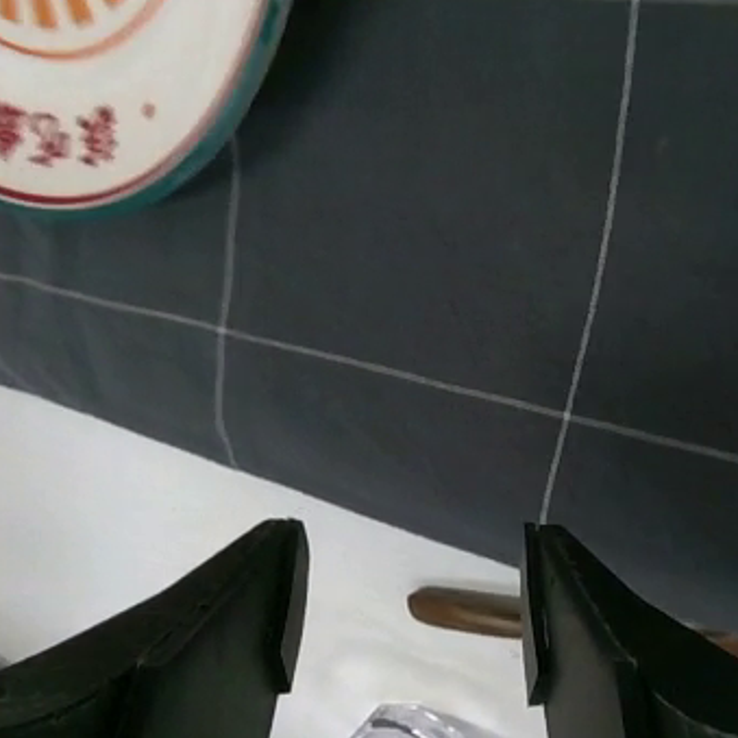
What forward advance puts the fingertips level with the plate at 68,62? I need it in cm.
13.5
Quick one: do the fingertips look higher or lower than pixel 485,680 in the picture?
higher
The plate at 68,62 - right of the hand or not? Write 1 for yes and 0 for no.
0
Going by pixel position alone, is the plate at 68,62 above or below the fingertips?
above
